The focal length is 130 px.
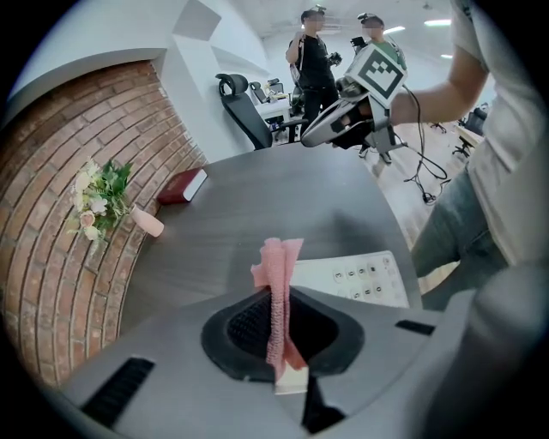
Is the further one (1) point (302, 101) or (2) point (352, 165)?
(1) point (302, 101)

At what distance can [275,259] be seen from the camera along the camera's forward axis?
0.107 m

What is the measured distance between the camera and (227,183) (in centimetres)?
41.9

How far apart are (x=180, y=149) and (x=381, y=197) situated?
0.907m

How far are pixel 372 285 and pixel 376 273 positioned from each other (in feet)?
0.064

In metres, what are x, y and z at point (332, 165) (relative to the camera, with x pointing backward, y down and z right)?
(-0.350, -0.167, 0.166)

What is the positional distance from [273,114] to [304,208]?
4.147ft

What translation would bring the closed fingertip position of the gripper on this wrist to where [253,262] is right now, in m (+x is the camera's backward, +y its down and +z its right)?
(-0.131, 0.028, -0.053)

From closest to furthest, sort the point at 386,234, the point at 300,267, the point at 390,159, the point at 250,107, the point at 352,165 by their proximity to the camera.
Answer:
the point at 300,267 < the point at 386,234 < the point at 352,165 < the point at 250,107 < the point at 390,159

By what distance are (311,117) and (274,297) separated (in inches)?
68.73

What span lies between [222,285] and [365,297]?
0.791 ft

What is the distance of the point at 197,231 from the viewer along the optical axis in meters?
0.326

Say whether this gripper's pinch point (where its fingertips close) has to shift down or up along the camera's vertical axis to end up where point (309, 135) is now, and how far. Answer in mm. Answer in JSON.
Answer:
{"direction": "up", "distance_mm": 196}

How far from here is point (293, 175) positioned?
0.360 m

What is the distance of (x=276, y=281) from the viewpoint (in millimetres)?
100

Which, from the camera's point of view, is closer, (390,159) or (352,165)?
(352,165)

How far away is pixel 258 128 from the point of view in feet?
2.545

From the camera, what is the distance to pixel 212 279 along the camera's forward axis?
23.9 centimetres

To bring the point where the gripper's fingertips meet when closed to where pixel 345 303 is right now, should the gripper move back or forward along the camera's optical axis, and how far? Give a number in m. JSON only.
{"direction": "back", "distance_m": 0.042}

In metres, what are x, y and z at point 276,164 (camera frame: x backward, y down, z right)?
(-0.415, -0.191, 0.000)

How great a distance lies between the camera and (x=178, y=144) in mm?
553

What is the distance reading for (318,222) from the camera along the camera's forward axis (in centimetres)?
25.7

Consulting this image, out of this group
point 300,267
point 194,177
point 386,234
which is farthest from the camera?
point 194,177

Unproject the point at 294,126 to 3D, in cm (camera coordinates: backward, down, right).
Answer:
(-100.7, -85.2, 16.2)

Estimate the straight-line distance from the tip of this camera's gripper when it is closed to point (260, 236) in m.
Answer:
0.168

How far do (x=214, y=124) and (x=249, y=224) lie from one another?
69.7cm

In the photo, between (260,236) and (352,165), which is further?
(352,165)
